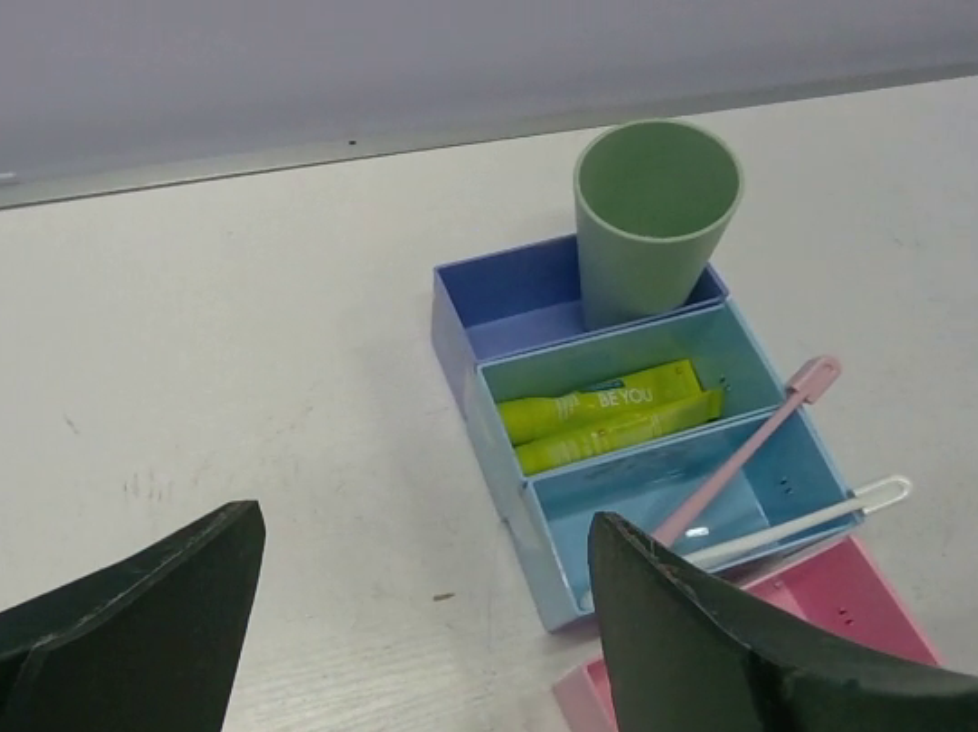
[INFO] the plain mint-green cup at pixel [657, 181] depth value: 41cm
[INFO] the pink toothbrush at pixel [818, 375] forward separation from the fingertips along the approach axis: 20cm
[INFO] the pink bin at pixel [837, 591] distance along gripper axis: 10cm
